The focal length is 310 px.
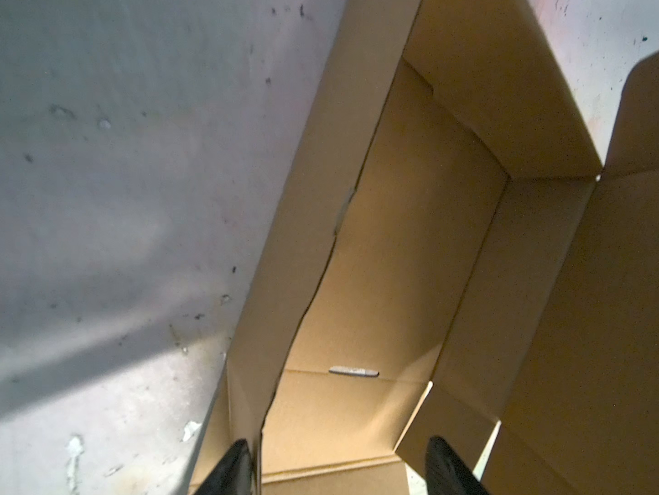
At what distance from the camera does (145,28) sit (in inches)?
3.77

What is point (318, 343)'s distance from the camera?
14.3 centimetres

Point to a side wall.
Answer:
(251, 355)

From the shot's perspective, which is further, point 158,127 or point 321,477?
point 321,477

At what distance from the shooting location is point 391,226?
154mm

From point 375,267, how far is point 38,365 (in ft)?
0.422

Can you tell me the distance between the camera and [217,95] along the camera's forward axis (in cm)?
10.9

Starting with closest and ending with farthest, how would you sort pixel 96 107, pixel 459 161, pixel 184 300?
pixel 96 107
pixel 184 300
pixel 459 161

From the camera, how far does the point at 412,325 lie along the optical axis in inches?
6.99

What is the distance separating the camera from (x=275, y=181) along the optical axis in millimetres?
124

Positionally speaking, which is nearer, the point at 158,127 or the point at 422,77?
the point at 158,127

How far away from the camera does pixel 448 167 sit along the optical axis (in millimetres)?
169

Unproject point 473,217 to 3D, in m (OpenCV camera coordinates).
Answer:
(0.089, -0.016, 0.190)

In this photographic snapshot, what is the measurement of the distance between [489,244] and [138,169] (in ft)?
0.635

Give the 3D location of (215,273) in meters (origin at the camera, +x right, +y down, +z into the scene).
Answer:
(-0.043, 0.010, 0.118)

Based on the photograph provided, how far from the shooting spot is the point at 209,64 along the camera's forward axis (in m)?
0.106

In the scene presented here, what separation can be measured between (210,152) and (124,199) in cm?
3.0

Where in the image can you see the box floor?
[384,260]

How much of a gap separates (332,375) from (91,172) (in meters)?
0.122
